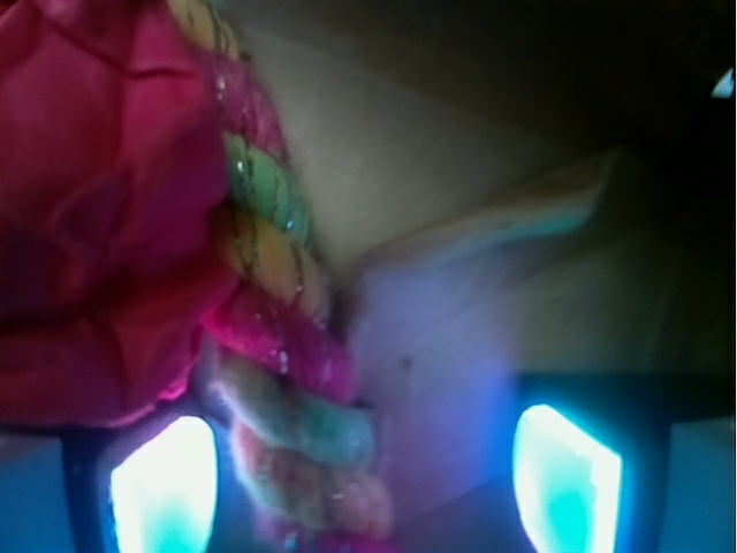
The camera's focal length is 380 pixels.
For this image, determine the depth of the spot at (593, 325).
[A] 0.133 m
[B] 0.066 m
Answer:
[B] 0.066 m
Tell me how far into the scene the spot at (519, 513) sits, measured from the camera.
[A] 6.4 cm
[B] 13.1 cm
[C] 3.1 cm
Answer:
[A] 6.4 cm
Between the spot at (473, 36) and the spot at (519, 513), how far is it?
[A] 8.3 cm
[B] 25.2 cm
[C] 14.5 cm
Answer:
[A] 8.3 cm
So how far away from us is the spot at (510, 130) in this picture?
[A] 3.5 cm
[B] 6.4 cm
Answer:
[B] 6.4 cm
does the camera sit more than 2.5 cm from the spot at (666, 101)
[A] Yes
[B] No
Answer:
[A] Yes
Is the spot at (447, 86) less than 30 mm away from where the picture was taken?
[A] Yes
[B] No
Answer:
[B] No
